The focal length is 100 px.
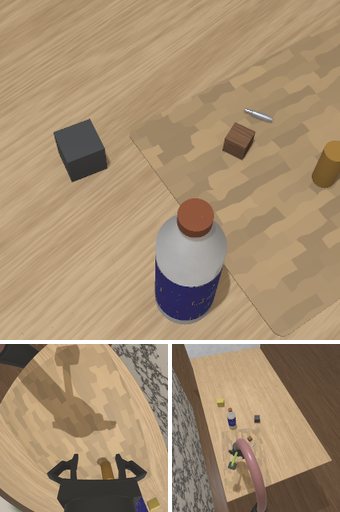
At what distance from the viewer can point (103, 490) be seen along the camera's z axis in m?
0.089

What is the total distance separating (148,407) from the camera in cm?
20.6

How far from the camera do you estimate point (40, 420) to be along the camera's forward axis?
0.228 m

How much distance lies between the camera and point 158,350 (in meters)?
0.225

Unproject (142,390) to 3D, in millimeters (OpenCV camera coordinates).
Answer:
(415, -273, 600)

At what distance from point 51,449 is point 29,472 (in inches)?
6.33

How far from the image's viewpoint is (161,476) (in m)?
0.299

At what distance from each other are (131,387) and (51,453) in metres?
0.257

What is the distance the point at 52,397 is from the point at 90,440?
5.15 inches

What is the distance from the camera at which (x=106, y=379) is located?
188 mm

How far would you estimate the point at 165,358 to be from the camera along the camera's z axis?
0.223 m

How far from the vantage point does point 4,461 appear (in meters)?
0.296

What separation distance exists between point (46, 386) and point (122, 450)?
0.786ft

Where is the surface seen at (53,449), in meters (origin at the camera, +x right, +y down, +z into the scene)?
(-0.081, 0.057, 0.256)

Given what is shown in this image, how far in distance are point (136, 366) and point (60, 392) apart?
51.6cm

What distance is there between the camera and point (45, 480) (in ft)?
1.018

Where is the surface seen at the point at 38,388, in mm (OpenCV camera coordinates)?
(-103, -88, 200)

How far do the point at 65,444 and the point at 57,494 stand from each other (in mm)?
259
